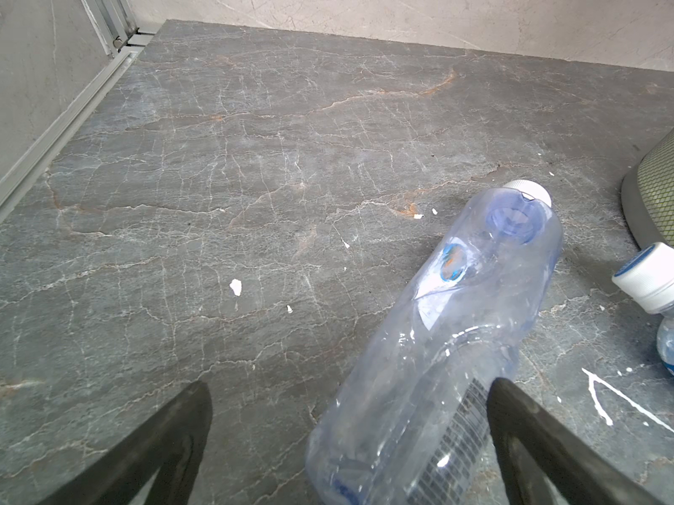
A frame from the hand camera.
Before grasping the blue-labelled bottle at 399,436, does the gripper need to go left?
Answer: no
how far away is the blue-labelled bottle at 399,436 from the camera in this shot
(Unit: meters) No need to be exact.
Answer: 0.09 m
